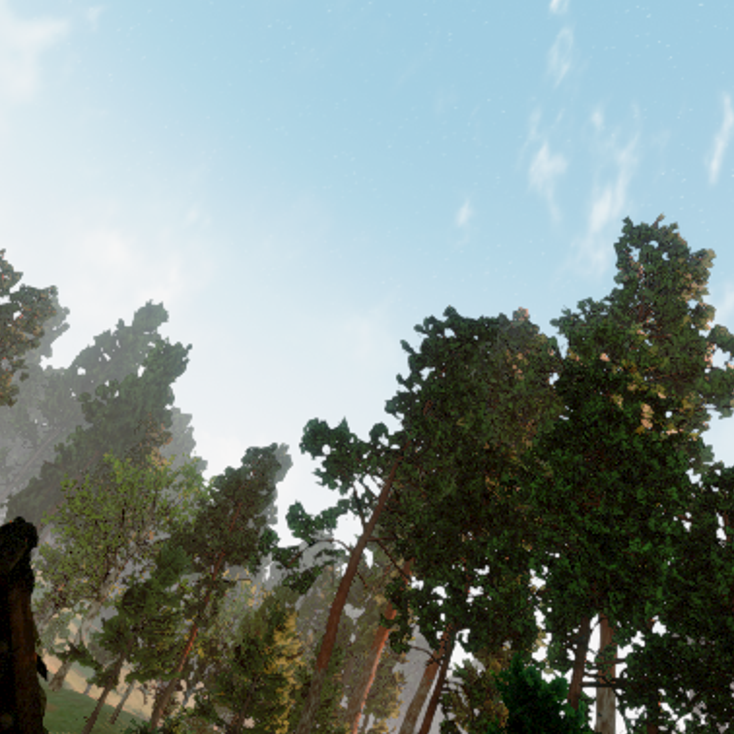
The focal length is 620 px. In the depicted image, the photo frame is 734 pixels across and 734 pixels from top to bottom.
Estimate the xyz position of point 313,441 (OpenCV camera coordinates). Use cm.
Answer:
(-378, 502, 4397)

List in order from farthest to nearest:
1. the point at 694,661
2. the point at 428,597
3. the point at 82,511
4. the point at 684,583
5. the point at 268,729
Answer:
1. the point at 82,511
2. the point at 268,729
3. the point at 428,597
4. the point at 684,583
5. the point at 694,661

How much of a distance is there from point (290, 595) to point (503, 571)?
38.6m

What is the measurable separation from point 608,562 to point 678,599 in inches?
153

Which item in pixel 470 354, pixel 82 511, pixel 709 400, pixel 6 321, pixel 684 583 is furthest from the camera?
pixel 6 321

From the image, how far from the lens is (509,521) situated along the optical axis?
3664 cm

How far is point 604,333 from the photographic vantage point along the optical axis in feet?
159

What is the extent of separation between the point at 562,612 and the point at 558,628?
128cm

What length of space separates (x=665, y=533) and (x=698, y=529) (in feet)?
5.76

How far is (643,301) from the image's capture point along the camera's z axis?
60273mm

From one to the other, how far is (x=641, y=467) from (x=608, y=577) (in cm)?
684

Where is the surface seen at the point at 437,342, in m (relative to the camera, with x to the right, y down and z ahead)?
(5.68, -2.15, 50.72)

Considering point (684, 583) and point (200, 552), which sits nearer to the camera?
point (684, 583)

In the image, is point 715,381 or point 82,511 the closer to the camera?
point 715,381

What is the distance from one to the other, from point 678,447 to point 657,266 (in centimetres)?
1727

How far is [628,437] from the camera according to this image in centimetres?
3362

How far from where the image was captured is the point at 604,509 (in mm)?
32684

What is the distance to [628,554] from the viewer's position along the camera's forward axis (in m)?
31.1

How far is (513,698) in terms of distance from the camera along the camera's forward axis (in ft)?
40.3

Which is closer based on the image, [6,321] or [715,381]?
[715,381]

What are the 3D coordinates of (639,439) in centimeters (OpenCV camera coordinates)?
(1428, 365, 3388)

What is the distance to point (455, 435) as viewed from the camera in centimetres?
4312

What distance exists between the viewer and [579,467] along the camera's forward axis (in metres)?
35.2
